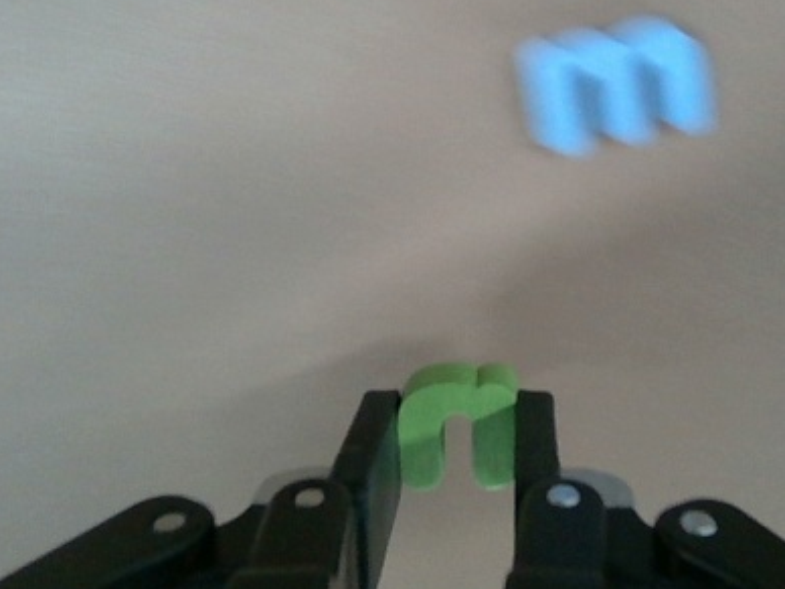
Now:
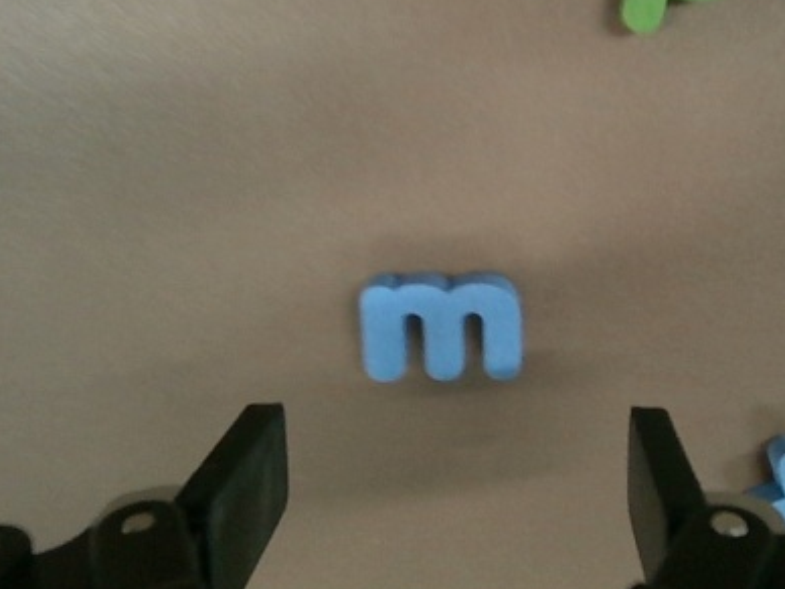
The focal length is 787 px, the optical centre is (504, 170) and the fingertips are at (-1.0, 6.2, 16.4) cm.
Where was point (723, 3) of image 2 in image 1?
out of view
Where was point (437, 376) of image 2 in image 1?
[622, 138]
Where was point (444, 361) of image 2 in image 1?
[626, 120]
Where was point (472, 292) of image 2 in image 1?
[644, 37]
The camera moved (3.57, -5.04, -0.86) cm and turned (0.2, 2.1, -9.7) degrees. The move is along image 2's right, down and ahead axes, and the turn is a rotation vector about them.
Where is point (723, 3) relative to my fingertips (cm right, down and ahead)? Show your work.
In image 1: out of view, so can't triangulate
Estimated depth ≈ 17.1 cm
Right of the camera = (x − centre x) × depth ÷ focal length = (723 − 504) × 17.1 ÷ 787 = 4.8 cm
Down from the camera = (y − centre y) × depth ÷ focal length = (3 − 170) × 17.1 ÷ 787 = -3.6 cm
Offset = (right, down, depth) − fingertips = (4.8, -3.6, 17.1) − (-1.0, 6.2, 16.4) = (5.8, -9.8, 0.7) cm
Between the fingers? no
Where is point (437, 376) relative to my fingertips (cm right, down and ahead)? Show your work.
In image 1: (622, 138)
Lens distortion: small
Without the rotation = (622, 138) rotated by (-0.2, -2.1, 9.7) degrees = (596, 159)
Parallax in y = 159 − 376 = -217 px
Pixels from centre = 159 − 170 = -11 px
Depth = (focal length × move down − pixels from centre × move ahead) ÷ parallax = (787 × (-5.04) − (-11) × (-0.86)) ÷ (-217) = (-3966.48 − 9.46) ÷ (-217) = -3975.94 ÷ (-217) = 18.3 cm
Right of the camera = (x − centre x) × depth ÷ focal length = (437 − 504) × 18.3 ÷ 787 = -1.6 cm
Down from the camera = (y − centre y) × depth ÷ focal length = (376 − 170) × 18.3 ÷ 787 = 4.8 cm
Offset = (right, down, depth) − fingertips = (-1.6, 4.8, 18.3) − (-1.0, 6.2, 16.4) = (-0.6, -1.4, 1.9) cm
Between the fingers? no
